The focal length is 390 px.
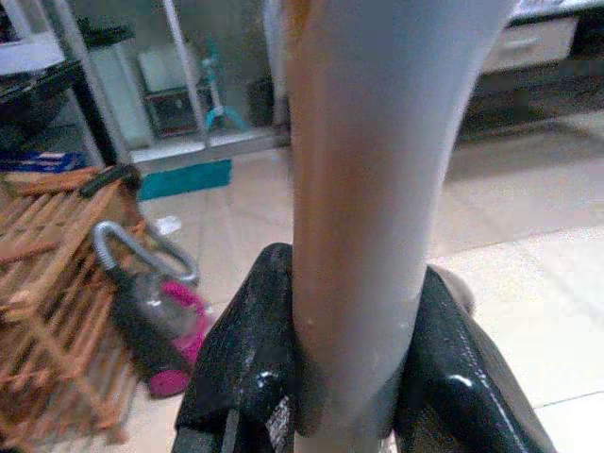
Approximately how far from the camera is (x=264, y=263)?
81 mm

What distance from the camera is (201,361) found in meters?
0.062

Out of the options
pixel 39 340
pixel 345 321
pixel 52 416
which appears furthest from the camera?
pixel 52 416

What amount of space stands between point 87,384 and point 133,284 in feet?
0.730

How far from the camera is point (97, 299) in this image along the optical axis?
887mm

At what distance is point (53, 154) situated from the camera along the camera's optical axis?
3.881 feet

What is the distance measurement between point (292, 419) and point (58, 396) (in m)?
1.054

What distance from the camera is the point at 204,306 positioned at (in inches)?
38.43

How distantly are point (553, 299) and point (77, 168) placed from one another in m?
1.442

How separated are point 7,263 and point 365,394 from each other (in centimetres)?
85.9

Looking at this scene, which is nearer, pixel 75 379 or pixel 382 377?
pixel 382 377

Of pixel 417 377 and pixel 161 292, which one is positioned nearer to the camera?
pixel 417 377

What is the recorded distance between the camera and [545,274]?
107.4cm

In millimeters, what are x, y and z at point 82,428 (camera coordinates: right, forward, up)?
(-512, 878, -473)

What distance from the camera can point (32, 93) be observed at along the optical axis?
1.161 meters

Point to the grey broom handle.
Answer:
(363,170)

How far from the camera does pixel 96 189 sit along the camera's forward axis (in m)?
0.934

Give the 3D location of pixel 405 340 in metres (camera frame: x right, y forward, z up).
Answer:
(0.016, 0.060, -0.018)
